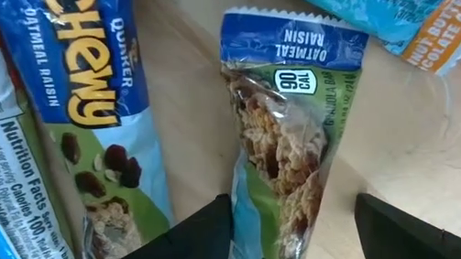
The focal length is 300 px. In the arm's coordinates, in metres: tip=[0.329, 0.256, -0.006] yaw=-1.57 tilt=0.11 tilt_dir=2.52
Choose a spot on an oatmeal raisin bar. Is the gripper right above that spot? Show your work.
Oatmeal raisin bar: at (283, 170)
Where the gripper would land: (301, 210)
Gap right in the picture ≈ -0.006 m
Gap up in the picture ≈ 0.027 m
Picture right, in the arm's axes = (cos(yaw), sin(yaw)) = (cos(-1.57), sin(-1.57)) = (0.001, -1.000)
Picture up, in the arm's axes = (-sin(yaw), cos(yaw)) = (1.000, 0.001)
Move = gap right × picture right + gap up × picture up = -0.006 × (0.001, -1.000) + 0.027 × (1.000, 0.001) = (0.027, 0.006) m
Goal = tip + move = (0.329, 0.256) + (0.027, 0.006) = (0.356, 0.262) m
Distance to move = √(0.027² + 0.006²) = 0.028 m
Lined up (within 0.02 m)? 0.028 ≥ 0.02, so no
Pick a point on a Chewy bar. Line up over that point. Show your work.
Chewy bar: at (92, 134)
Where the gripper would land: (301, 210)
Gap right in the picture ≈ -0.056 m
Gap up in the picture ≈ 0.037 m
Picture right, in the arm's axes = (cos(yaw), sin(yaw)) = (cos(-1.57), sin(-1.57)) = (0.001, -1.000)
Picture up, in the arm's axes = (-sin(yaw), cos(yaw)) = (1.000, 0.001)
Move = gap right × picture right + gap up × picture up = -0.056 × (0.001, -1.000) + 0.037 × (1.000, 0.001) = (0.037, 0.056) m
Goal = tip + move = (0.329, 0.256) + (0.037, 0.056) = (0.366, 0.312) m
Distance to move = √(0.037² + 0.056²) = 0.067 m
Lined up already (within 0.02 m)? 0.067 ≥ 0.02, so no
